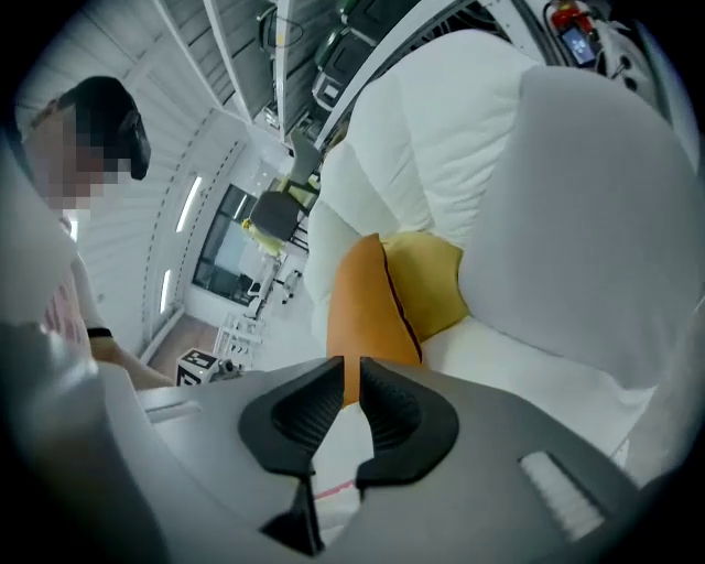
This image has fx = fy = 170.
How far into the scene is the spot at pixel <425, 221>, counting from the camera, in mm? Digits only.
390
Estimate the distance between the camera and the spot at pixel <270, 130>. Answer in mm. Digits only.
1433
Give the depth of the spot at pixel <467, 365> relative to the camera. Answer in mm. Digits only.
212
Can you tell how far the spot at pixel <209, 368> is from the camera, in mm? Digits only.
195
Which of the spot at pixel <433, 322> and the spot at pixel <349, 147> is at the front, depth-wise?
spot at pixel <433, 322>
